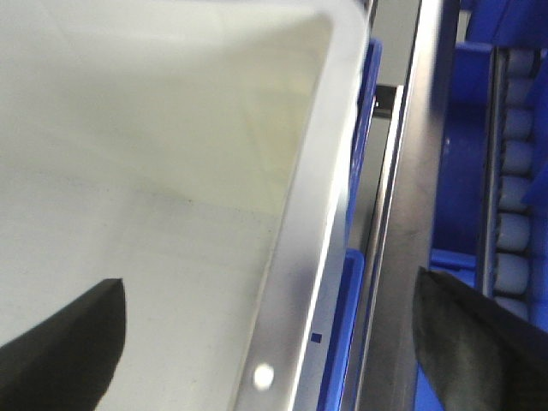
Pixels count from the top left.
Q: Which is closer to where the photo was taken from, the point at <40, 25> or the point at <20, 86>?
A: the point at <40, 25>
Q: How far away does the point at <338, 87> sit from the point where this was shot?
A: roughly 16.8cm
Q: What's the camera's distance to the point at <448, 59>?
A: roughly 40.3cm
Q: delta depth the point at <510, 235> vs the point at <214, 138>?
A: roughly 8.9cm
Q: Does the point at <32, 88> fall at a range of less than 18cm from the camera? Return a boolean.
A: false
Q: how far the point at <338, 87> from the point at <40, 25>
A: roughly 16.6cm
